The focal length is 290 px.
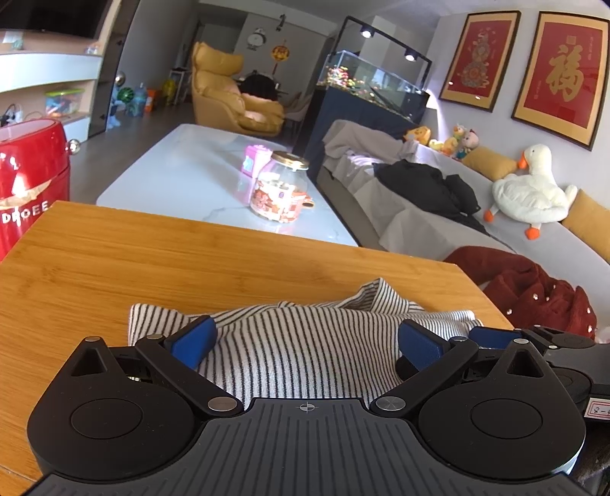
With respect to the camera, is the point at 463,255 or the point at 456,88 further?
the point at 456,88

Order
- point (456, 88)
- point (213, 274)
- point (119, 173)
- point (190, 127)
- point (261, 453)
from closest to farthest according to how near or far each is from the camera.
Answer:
1. point (261, 453)
2. point (213, 274)
3. point (190, 127)
4. point (119, 173)
5. point (456, 88)

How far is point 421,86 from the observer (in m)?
2.379

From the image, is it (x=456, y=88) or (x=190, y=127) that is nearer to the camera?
(x=190, y=127)

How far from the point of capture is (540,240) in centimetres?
105.0

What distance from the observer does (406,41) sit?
9.694 ft

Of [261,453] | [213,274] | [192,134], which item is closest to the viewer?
[261,453]

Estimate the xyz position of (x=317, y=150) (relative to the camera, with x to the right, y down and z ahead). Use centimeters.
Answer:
(9.4, -84.3, 225.5)

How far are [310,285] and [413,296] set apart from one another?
0.128 m

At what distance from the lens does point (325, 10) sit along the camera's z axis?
366.9 centimetres

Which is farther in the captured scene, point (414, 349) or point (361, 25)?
point (361, 25)

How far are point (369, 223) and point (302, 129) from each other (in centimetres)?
143.3

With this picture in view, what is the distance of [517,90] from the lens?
4.412ft

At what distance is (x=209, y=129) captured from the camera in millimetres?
1315

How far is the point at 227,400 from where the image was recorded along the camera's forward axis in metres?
0.062

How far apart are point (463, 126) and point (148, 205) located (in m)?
2.221

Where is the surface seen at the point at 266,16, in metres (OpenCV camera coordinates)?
(-0.748, -4.492, 4.010)

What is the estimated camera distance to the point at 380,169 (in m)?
1.548

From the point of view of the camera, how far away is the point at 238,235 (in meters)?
0.289

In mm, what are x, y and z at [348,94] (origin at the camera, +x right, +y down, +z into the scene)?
(344, -1288, 2055)

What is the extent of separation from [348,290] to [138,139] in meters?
2.716

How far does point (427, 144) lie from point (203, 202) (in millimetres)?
2225

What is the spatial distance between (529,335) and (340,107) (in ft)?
7.562
